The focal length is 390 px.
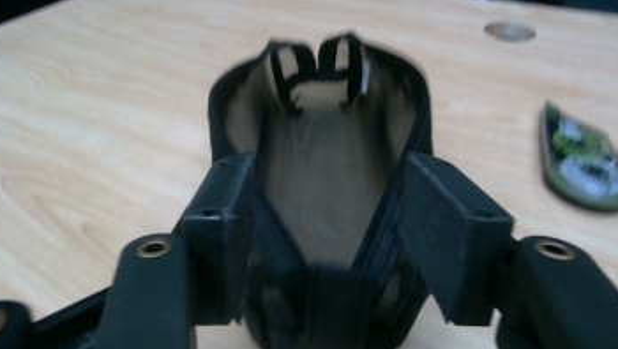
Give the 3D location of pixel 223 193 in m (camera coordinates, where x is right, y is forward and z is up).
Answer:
(-0.017, 0.077, -0.004)

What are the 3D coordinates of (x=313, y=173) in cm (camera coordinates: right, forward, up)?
(0.3, 24.8, 0.1)

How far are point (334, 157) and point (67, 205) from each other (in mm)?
174

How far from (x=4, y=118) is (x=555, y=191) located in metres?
0.416

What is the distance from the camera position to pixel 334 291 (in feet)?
0.390

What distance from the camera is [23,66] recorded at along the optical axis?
375 millimetres

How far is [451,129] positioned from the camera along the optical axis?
286 mm

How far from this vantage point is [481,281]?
7.4 cm

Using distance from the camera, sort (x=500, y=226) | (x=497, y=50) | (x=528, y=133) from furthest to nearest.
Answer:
1. (x=497, y=50)
2. (x=528, y=133)
3. (x=500, y=226)

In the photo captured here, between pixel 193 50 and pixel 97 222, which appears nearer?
pixel 97 222

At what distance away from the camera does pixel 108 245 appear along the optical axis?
0.213 metres

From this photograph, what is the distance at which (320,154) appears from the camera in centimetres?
26.0

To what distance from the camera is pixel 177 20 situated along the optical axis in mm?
451

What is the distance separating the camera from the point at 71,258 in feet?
0.680

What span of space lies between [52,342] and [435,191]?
0.075m

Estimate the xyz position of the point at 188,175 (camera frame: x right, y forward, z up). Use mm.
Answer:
(-81, 255, -1)

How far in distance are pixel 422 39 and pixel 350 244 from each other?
10.77 inches

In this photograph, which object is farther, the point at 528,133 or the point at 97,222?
the point at 528,133

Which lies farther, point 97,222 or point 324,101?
point 324,101

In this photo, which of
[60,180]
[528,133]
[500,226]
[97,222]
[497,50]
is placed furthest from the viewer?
[497,50]

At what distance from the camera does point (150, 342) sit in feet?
0.155

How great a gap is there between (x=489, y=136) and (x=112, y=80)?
32.9 cm
